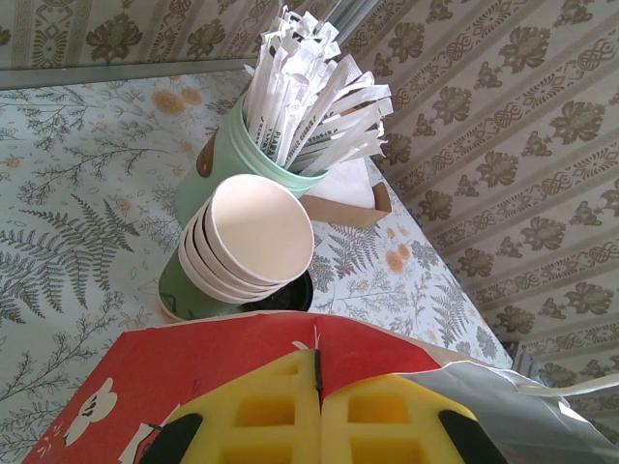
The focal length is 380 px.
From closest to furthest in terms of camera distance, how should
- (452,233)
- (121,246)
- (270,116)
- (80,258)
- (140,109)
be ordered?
(270,116)
(80,258)
(121,246)
(140,109)
(452,233)

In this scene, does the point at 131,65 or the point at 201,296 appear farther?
the point at 131,65

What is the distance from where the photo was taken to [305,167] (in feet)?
1.181

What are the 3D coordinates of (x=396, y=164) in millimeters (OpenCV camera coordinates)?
(172, -140, 778)

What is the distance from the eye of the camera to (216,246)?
251 millimetres

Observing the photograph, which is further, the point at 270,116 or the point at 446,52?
the point at 446,52

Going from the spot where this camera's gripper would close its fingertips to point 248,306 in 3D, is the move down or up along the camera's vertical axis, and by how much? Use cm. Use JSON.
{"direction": "down", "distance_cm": 4.4}

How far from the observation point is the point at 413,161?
75.4cm

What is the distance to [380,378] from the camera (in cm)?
7.5

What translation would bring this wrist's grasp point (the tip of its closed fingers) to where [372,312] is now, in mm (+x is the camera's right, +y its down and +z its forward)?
(84, 80, 446)

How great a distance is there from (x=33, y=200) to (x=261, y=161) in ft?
0.687

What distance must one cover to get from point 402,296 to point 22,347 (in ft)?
1.575

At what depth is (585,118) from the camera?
22.50 inches

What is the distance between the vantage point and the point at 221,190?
26.6 centimetres

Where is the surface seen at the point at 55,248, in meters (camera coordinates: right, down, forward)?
(-0.225, 0.014, 0.326)

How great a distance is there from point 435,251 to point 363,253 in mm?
209

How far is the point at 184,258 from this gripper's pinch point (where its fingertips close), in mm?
213

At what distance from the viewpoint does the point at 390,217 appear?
674mm

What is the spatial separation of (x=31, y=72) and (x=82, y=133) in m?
0.091

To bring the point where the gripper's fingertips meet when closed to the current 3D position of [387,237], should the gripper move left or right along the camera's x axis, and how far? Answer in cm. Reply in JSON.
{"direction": "right", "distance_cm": 12.5}

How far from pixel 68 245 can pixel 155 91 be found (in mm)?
236

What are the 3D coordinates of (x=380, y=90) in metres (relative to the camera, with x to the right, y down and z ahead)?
(0.064, -0.135, 0.356)

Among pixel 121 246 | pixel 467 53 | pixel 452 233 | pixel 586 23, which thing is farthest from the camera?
pixel 452 233

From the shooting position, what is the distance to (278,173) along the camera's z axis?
317 mm

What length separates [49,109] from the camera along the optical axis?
378 mm

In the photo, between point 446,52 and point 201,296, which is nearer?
point 201,296

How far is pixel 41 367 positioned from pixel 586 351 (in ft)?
2.760
